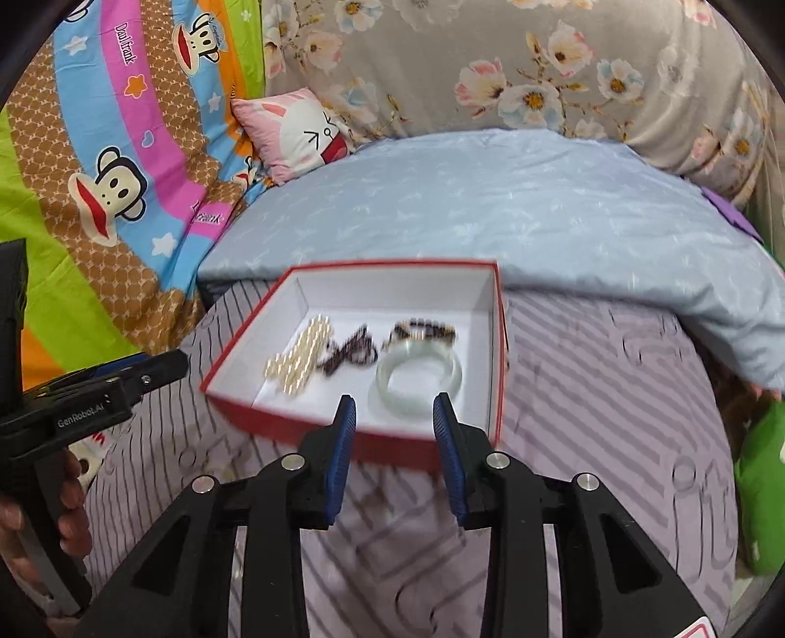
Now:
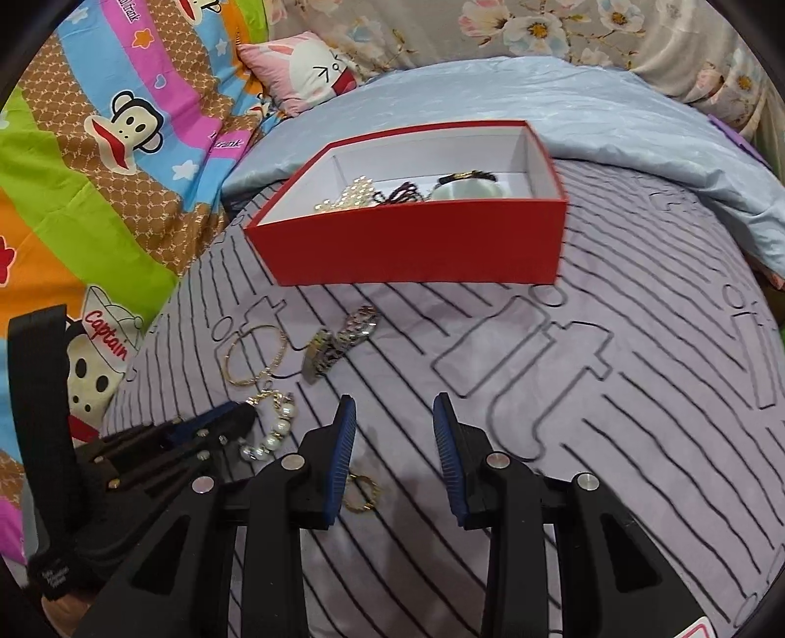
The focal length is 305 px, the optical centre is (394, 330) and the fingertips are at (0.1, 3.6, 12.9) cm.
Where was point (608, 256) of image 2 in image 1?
[551, 444]
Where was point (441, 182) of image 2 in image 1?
[398, 334]
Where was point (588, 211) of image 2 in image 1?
[546, 377]
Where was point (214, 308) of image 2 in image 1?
[180, 432]
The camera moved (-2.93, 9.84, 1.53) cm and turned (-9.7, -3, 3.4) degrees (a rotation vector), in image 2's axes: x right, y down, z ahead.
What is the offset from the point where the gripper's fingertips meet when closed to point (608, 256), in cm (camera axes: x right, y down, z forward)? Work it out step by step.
In image 1: (551, 444)
Lens distortion: too large to triangulate
Depth by eye ≈ 18.3 cm
Right of the camera ≈ 16.1 cm
Down from the camera ≈ -5.6 cm
From the fingertips = (right, down, depth) − fingertips = (16.1, -5.6, 18.3) − (0.1, 3.6, 12.9) = (16.0, -9.2, 5.4) cm
Between the fingers? no
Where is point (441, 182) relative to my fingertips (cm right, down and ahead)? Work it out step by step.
In image 1: (398, 334)
Lens distortion: too large to triangulate
Depth by eye ≈ 26.9 cm
Right of the camera ≈ 4.6 cm
Down from the camera ≈ -14.4 cm
From the fingertips = (right, down, depth) − fingertips = (4.6, -14.4, 26.9) − (0.1, 3.6, 12.9) = (4.5, -18.0, 14.0) cm
Between the fingers? no
